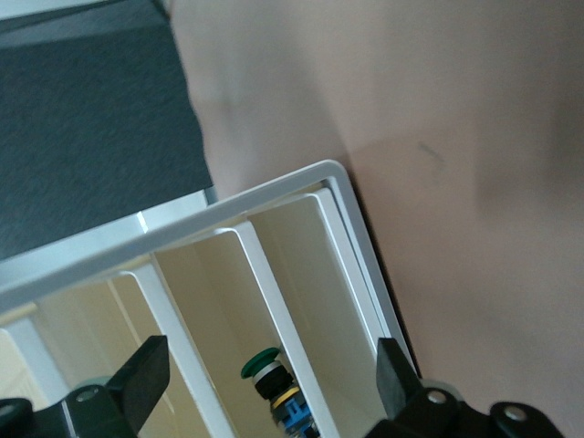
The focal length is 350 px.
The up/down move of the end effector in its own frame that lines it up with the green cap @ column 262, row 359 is 2.7 in down.
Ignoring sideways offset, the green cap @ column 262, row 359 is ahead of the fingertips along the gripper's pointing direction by 5.3 in.
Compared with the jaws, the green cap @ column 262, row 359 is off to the left.
